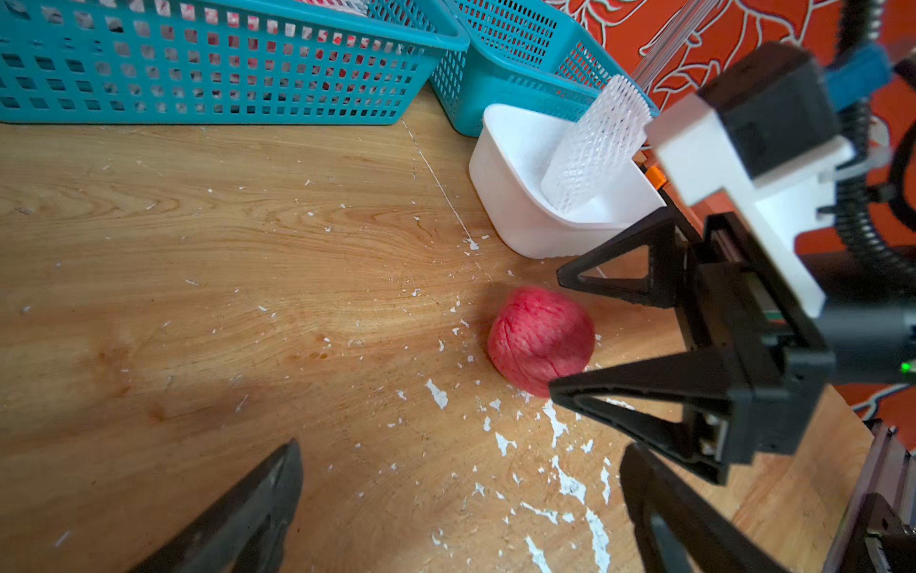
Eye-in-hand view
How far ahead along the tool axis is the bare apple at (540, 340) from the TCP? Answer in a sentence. The fingertips would come level with the bare apple at (540, 340) after a forward move of 11.3 centimetres.
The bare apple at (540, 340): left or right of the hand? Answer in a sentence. The lateral correction needed for the bare apple at (540, 340) is to the right.
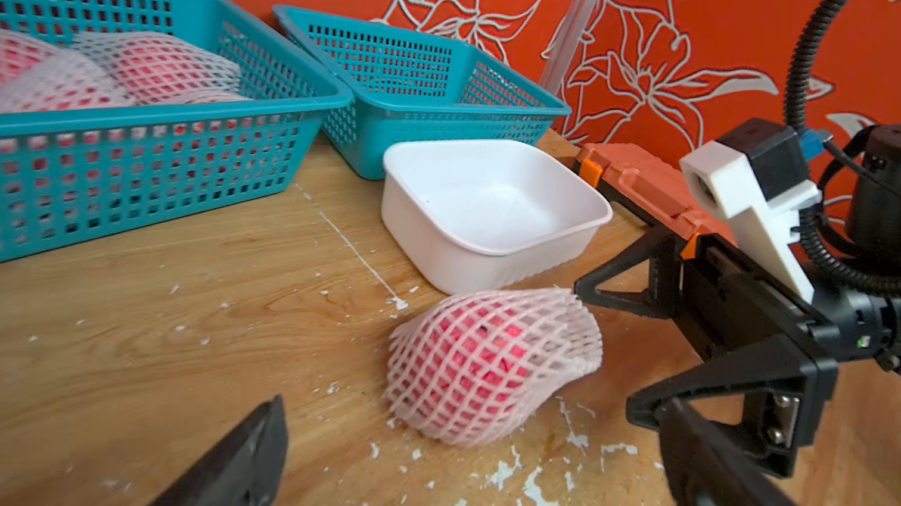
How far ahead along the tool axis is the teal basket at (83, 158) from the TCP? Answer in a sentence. The fingertips would come level with the teal basket at (83, 158) after a forward move of 14.9 centimetres.
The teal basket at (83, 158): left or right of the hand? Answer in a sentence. The lateral correction needed for the teal basket at (83, 158) is to the left.
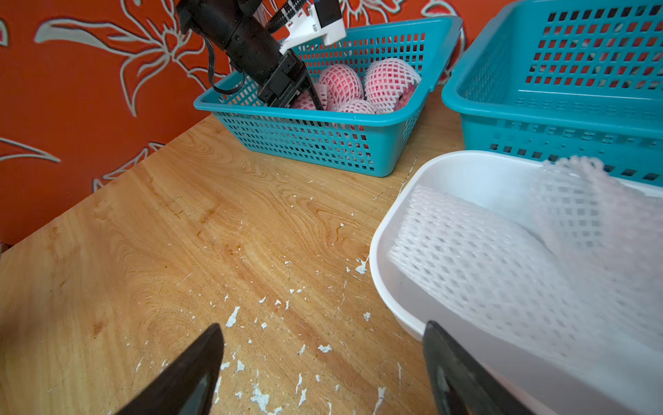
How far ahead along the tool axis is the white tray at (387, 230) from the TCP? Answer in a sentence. The fingertips would come level with the white tray at (387, 230) after a forward move of 9.4 centimetres.
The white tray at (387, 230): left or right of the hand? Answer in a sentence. The lateral correction needed for the white tray at (387, 230) is to the right.
